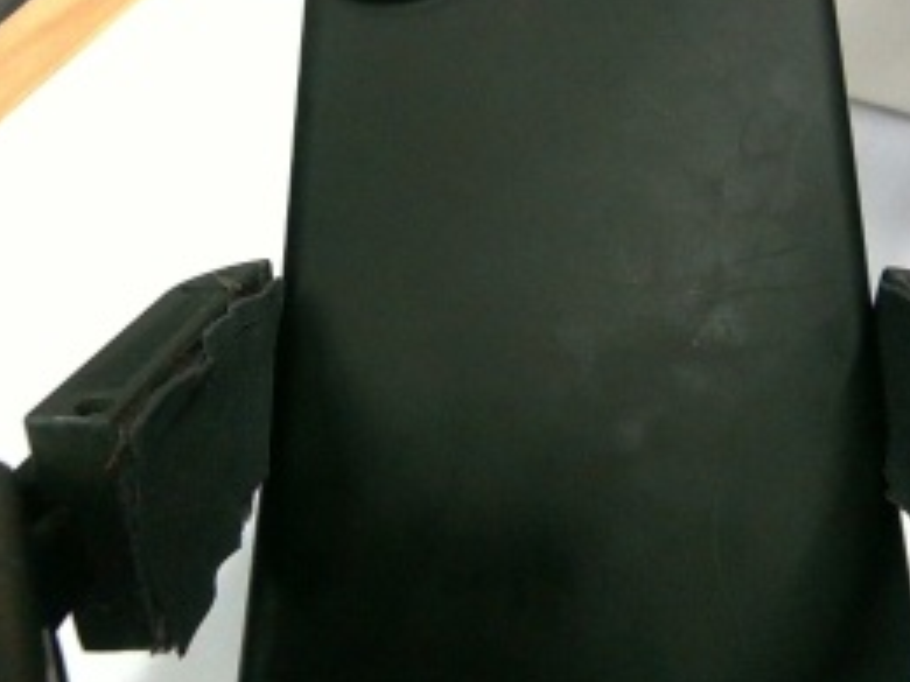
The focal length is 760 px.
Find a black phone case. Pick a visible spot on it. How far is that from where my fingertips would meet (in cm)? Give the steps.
Where the fingertips would meet: at (565, 335), depth: about 11.4 cm
Black phone case: at (579, 519), depth: about 8.4 cm
Forward = object depth - fingertip depth = 8.4 - 11.4 = -3.0 cm
Right of the fingertips: about -0.1 cm
Down from the fingertips: about 1.9 cm
Total distance = sqrt(forward^2 + right^2 + down^2) = sqrt((-3.0)^2 + (-0.1)^2 + 1.9^2) = 3.6 cm
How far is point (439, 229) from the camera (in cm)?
9.4
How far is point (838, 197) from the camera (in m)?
0.092
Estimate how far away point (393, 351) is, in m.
0.091
